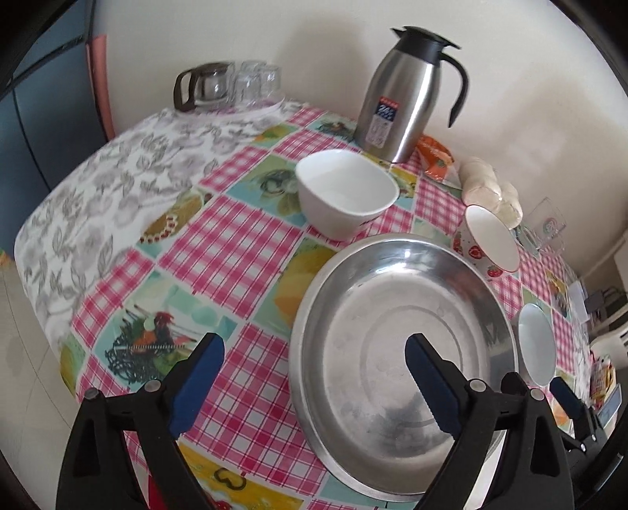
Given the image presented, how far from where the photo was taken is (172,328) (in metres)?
0.19

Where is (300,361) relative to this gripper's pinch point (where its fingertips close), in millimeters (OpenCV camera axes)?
(-8, 23, 15)

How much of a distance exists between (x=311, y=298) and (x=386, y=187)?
179mm

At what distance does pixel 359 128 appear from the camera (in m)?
0.40

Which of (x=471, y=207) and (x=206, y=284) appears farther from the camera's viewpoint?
(x=471, y=207)

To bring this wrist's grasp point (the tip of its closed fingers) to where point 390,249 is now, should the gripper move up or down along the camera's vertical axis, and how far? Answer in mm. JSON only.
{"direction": "up", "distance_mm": 53}

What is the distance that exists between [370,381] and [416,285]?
0.361ft

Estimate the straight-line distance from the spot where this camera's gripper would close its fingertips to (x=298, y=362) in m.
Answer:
0.03

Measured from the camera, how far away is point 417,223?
0.33 metres

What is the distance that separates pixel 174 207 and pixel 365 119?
1.164 ft

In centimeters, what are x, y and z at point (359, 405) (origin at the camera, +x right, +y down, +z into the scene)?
(3.5, 10.2, 15.8)

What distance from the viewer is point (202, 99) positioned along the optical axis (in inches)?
15.70

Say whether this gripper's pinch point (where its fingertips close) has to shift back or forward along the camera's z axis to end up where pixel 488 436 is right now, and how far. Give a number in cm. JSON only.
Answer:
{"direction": "back", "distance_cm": 9.0}

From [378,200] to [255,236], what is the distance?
15.3 cm

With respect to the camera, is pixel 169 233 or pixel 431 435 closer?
pixel 431 435

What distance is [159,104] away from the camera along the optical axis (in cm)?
66.3

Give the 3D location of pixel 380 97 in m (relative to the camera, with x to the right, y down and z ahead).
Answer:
(0.115, -0.295, 0.321)

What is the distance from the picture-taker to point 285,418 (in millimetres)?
173

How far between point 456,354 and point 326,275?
0.16 metres

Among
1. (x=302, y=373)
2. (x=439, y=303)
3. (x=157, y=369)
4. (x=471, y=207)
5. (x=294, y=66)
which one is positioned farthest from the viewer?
(x=294, y=66)

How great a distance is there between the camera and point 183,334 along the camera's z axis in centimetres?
19.2

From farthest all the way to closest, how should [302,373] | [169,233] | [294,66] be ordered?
[294,66] > [169,233] > [302,373]

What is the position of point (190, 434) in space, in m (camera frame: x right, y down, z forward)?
(-0.101, 0.136, 0.145)

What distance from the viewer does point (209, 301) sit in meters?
0.21

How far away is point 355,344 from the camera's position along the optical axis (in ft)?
0.60

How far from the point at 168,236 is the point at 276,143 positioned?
243 millimetres
